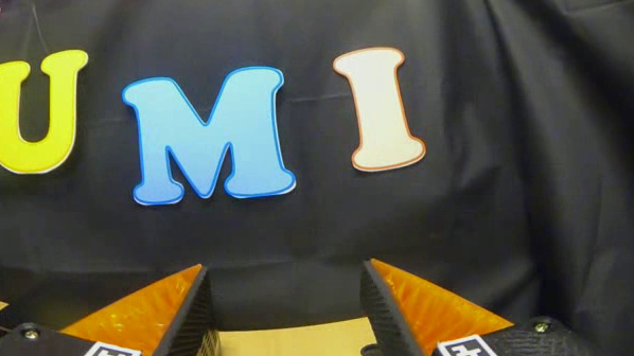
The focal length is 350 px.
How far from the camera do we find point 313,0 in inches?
27.16

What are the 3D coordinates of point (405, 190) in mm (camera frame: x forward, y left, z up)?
(754, -200, -35)

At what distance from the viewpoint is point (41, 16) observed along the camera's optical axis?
52.8 centimetres

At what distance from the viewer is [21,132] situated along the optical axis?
55.2cm

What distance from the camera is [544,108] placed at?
2.199 ft

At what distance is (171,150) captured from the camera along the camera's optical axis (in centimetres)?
64.3

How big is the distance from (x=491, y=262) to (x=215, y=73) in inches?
33.26

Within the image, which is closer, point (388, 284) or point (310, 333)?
point (388, 284)

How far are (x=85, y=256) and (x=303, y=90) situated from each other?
2.132ft

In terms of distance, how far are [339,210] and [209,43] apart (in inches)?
19.30

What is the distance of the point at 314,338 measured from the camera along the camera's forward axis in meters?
0.628

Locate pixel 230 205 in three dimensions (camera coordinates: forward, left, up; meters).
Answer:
(0.677, 0.173, -0.066)

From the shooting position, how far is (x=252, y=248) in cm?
69.0

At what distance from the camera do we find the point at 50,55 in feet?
1.810

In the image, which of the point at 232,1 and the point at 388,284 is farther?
the point at 232,1

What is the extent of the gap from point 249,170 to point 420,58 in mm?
500

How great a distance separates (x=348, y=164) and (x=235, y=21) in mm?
431

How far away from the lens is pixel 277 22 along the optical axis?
26.50 inches

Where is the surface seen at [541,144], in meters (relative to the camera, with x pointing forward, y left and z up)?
(0.687, -0.542, 0.064)

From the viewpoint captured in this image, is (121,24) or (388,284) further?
(121,24)

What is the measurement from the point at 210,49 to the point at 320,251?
0.543 m
